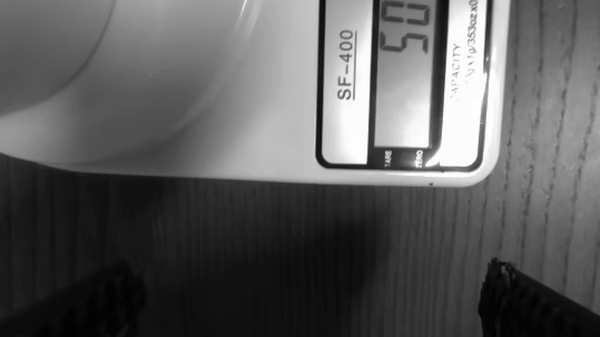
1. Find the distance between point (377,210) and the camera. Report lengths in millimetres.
Point (377,210) sits about 143 mm away.
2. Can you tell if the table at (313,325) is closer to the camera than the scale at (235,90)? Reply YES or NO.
NO
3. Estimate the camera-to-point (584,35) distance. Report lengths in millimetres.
Point (584,35) sits about 123 mm away.
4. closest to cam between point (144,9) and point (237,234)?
Looks like point (144,9).
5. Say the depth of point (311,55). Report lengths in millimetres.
That's 117 mm.
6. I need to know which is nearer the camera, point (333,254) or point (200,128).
Pretty sure it's point (200,128).
